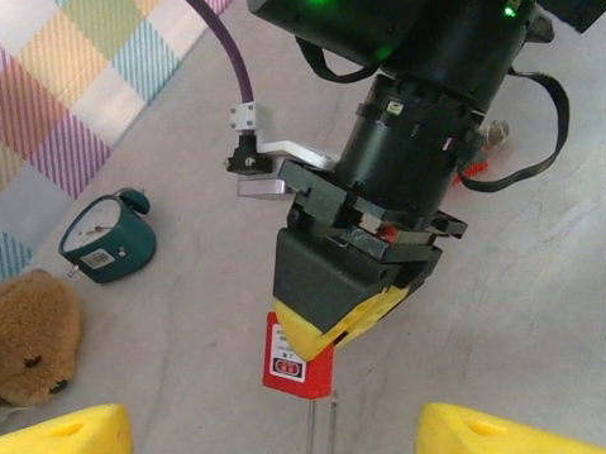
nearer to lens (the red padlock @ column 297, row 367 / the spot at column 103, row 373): The red padlock @ column 297, row 367.
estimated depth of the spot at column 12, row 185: 59.8 centimetres.
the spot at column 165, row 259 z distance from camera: 50.2 centimetres.
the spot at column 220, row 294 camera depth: 44.2 centimetres.
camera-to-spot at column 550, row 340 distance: 30.5 centimetres.
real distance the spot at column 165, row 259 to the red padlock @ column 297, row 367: 26.6 centimetres.
